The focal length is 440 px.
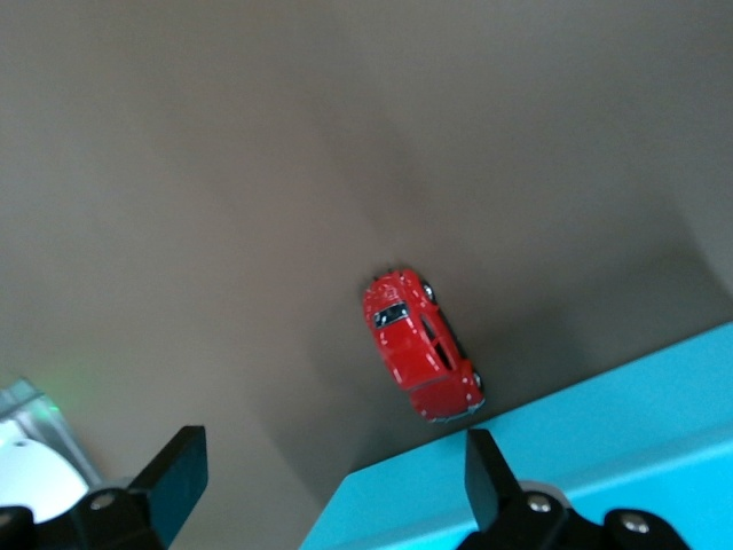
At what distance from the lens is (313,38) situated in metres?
0.238

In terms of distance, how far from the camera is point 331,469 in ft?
1.025

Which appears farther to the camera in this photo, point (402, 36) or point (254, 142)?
point (254, 142)

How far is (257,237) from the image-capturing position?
0.917ft

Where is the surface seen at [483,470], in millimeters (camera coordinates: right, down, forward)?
(32, 54, 123)

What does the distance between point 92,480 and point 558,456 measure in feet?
1.258

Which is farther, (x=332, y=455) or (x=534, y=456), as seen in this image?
(x=332, y=455)

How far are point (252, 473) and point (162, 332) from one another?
12.5cm

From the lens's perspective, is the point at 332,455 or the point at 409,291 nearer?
the point at 409,291

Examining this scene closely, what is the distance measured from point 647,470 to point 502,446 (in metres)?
0.080

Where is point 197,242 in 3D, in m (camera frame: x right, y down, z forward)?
(-0.113, -0.023, 0.290)

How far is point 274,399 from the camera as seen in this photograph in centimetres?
30.8

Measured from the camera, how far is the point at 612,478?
0.183 metres

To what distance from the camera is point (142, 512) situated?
0.108 metres

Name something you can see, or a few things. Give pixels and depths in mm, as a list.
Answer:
- toy [420, 360]: 254 mm

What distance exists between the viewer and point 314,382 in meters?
0.296

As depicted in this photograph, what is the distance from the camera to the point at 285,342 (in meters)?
0.295

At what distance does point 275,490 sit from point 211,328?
134mm
